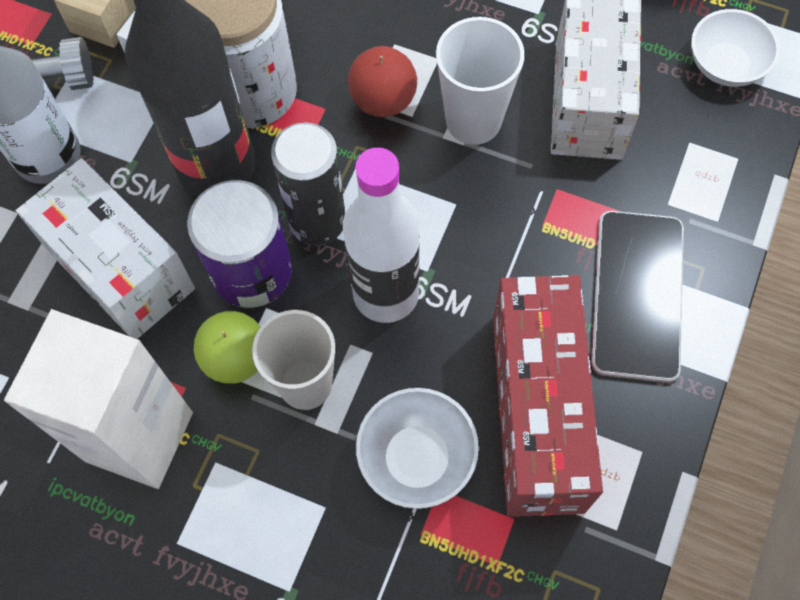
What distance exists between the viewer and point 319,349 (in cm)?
87.4

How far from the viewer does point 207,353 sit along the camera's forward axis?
0.862 meters

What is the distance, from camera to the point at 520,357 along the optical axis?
32.07 inches

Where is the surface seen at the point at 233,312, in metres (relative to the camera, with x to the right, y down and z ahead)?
(-0.142, 0.011, 0.882)

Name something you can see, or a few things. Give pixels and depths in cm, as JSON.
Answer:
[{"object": "box", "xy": [101, 398], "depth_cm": 70.5}]

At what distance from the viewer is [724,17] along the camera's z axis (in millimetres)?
1012

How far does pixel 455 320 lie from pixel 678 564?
904 millimetres

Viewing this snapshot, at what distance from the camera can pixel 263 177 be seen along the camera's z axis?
0.981 meters

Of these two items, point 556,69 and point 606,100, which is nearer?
point 606,100

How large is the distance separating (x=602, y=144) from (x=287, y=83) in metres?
0.298

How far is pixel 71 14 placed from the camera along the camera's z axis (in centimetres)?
101.0

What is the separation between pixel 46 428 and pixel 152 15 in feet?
1.024

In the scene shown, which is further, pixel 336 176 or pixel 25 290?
pixel 25 290

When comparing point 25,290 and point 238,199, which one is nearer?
point 238,199

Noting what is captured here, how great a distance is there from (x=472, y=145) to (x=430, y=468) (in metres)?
0.315

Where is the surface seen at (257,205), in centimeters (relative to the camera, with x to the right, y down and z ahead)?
(-11.6, -7.7, 84.7)

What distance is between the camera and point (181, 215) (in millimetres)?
967

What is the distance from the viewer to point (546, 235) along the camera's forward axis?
3.131 ft
